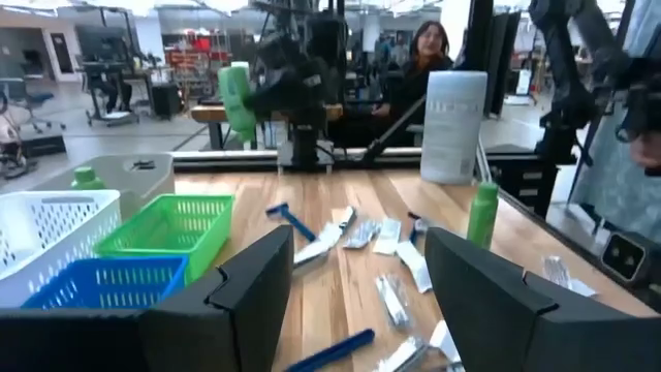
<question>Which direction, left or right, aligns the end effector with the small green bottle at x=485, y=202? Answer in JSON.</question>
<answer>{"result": "right"}</answer>
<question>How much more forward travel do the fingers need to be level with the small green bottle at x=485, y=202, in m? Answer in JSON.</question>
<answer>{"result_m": 0.275}</answer>
